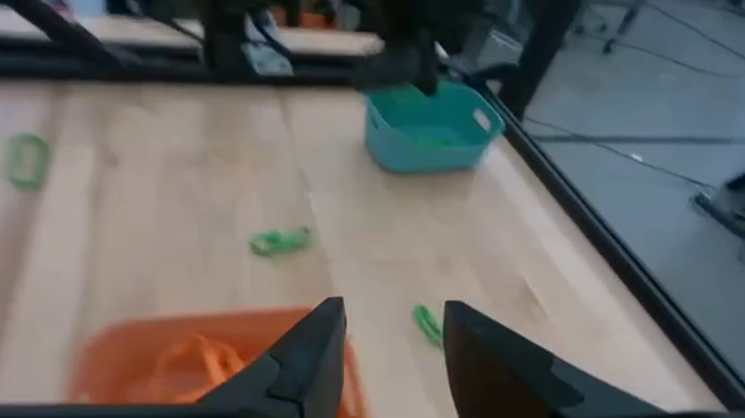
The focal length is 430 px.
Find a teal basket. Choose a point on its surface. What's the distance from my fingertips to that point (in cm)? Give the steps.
Where the fingertips would meet: pixel (397, 314), depth ≈ 10.9 cm
Teal basket: pixel (432, 133), depth ≈ 56.3 cm
Ahead = object depth - fingertip depth = 56.3 - 10.9 = 45.4 cm
Right of the fingertips ≈ 8.9 cm
Down from the fingertips ≈ -15.9 cm
Total distance = √(ahead² + right² + down²) = √(45.4² + 8.9² + (-15.9)²) = 48.9 cm
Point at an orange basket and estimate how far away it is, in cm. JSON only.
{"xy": [140, 365], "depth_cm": 27.2}
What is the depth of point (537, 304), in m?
0.400
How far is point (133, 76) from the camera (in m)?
0.519
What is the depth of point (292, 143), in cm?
49.9
